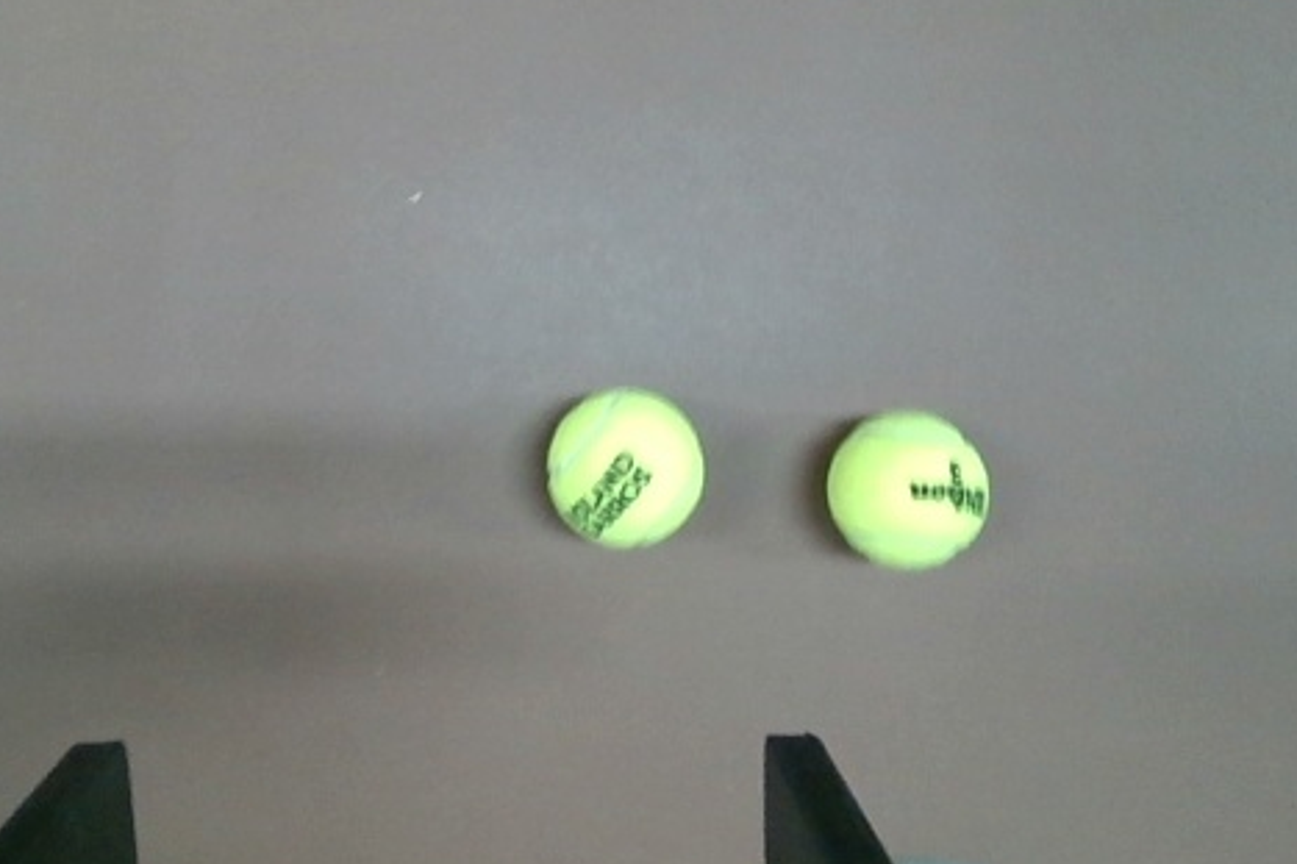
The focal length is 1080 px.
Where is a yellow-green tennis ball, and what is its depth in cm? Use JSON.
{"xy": [906, 476], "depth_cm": 45.6}
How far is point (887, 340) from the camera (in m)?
0.513
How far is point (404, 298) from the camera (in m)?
0.495
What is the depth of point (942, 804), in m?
0.515
